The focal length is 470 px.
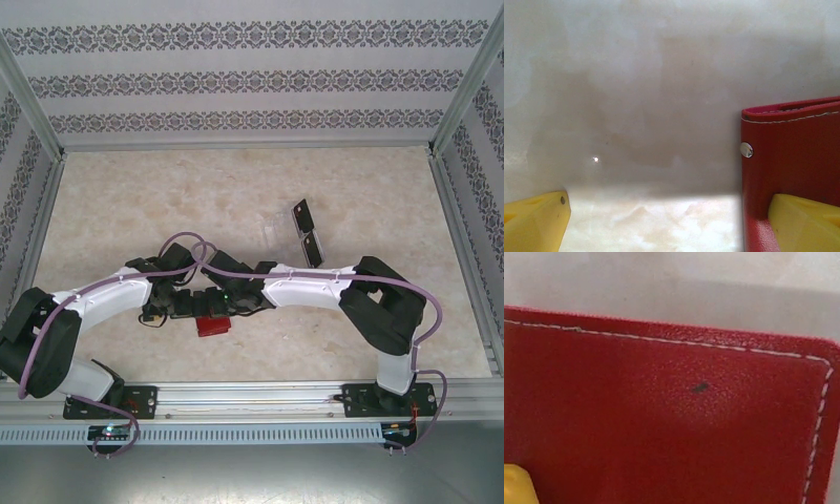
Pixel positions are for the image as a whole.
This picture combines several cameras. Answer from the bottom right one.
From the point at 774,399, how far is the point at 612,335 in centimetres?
3.4

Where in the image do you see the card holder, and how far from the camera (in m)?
(679, 435), 0.092 m

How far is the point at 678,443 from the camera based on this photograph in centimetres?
9.3

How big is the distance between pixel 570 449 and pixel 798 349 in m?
0.05

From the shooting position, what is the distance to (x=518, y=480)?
0.10 metres

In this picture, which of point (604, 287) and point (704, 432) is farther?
point (604, 287)

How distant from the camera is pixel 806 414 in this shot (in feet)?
0.27

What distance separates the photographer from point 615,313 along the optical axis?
11.0 cm

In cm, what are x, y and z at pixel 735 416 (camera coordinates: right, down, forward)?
(1.1, 0.7, 8.8)

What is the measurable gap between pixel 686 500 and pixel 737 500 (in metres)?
0.01

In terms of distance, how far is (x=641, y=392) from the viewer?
0.311 feet

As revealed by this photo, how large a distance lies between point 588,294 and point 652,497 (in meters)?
0.05

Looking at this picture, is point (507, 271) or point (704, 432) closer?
point (704, 432)

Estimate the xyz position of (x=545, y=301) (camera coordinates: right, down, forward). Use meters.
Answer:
(-0.031, -0.019, 0.116)

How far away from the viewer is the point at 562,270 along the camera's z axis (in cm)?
11.3

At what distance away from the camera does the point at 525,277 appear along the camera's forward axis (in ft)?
0.38

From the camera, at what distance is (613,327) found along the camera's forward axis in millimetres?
96
